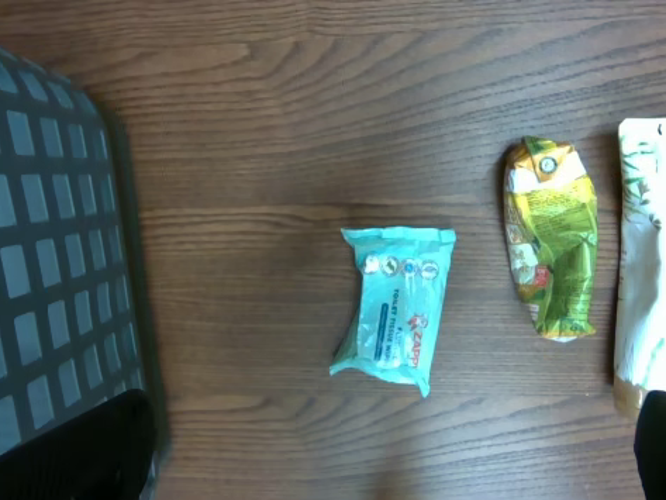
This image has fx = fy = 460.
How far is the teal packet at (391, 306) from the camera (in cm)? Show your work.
True span ≈ 12.6 cm
Endpoints: (385, 381), (399, 227)
Span in the image = √((399 - 385)² + (381 - 227)²) = 155 px
Distance = focal length × true span / span in the image = 460 × 12.6 / 155 = 37.4 cm
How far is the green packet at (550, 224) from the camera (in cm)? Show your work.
True span ≈ 13.1 cm
Endpoints: (548, 140), (555, 340)
Span in the image = √((555 - 548)² + (340 - 140)²) = 200 px
Distance = focal length × true span / span in the image = 460 × 13.1 / 200 = 30.1 cm
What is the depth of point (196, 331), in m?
0.390
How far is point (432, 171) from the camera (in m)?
0.349
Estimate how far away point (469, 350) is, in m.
0.371
